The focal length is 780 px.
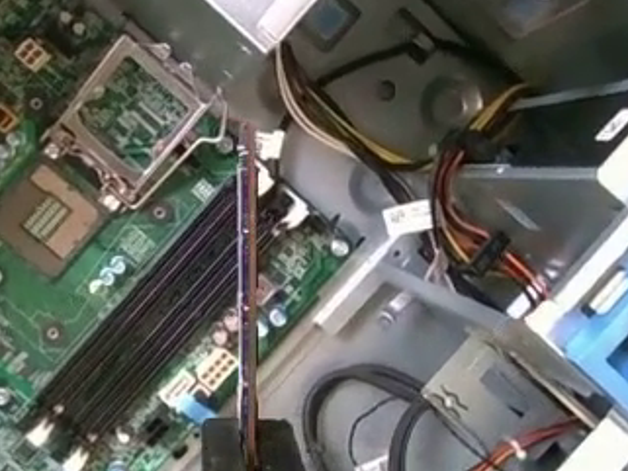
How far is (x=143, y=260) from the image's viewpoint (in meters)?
0.352

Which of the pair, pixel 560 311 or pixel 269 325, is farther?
pixel 269 325

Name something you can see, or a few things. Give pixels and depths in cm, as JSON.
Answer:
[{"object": "ram", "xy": [139, 329], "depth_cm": 34.8}]

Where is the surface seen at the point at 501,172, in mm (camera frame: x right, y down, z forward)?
(68, -23, 298)

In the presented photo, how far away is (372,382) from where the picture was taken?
1.253 ft

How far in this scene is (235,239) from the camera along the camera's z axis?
0.352 m

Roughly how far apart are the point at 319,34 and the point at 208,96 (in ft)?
0.229

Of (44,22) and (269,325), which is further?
(269,325)

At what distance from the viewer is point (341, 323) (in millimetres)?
377

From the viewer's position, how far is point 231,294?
0.354 m

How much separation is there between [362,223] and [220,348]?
3.60 inches

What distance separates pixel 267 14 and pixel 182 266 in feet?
0.535

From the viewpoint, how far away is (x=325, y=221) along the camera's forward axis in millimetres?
364

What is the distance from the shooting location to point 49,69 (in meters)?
0.335

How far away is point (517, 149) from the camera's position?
304 mm

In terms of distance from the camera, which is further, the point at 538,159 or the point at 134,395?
the point at 134,395

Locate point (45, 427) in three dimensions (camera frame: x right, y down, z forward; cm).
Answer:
(-12.0, 8.7, 33.4)

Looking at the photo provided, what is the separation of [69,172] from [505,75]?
208mm
